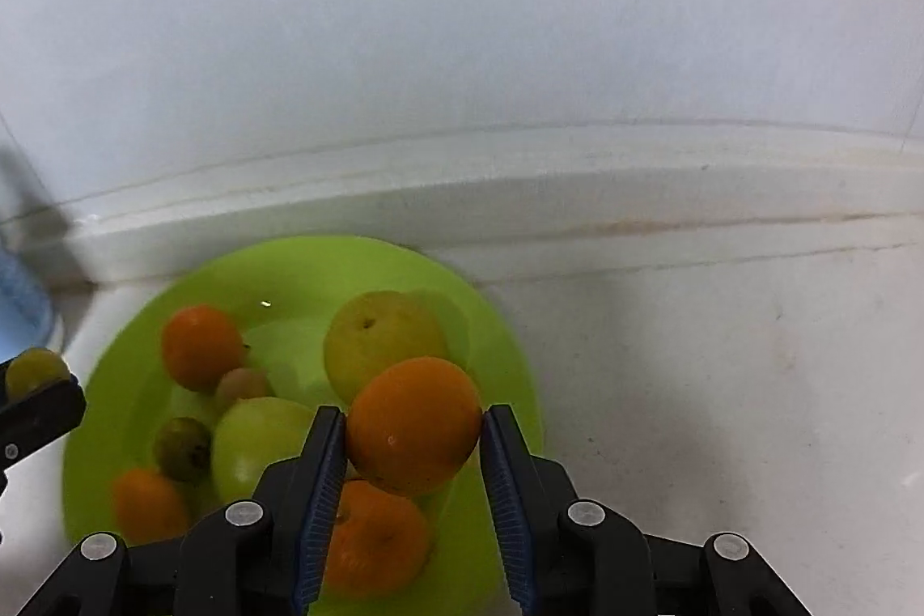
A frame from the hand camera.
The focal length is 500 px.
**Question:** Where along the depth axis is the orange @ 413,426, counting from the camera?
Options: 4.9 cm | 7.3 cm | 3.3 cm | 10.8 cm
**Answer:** 10.8 cm

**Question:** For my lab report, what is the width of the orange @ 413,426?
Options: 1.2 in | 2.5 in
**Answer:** 1.2 in

